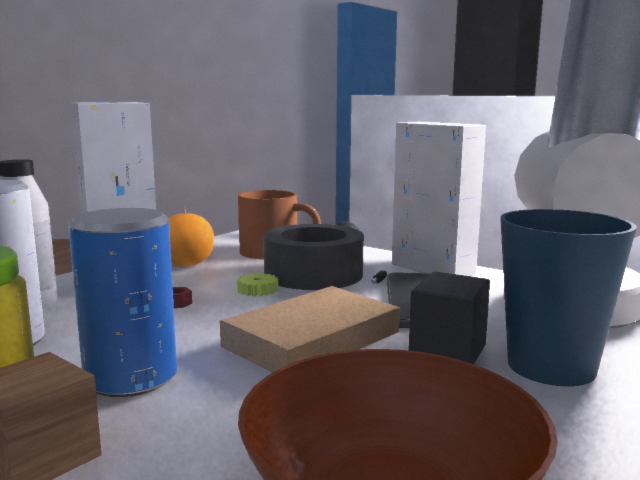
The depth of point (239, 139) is 326 centimetres.
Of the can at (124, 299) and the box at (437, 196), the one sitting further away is the box.
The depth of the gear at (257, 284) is 63 centimetres.
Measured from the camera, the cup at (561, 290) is 42 centimetres away.
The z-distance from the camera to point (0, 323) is 35 centimetres.
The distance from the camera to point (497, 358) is 49 centimetres.
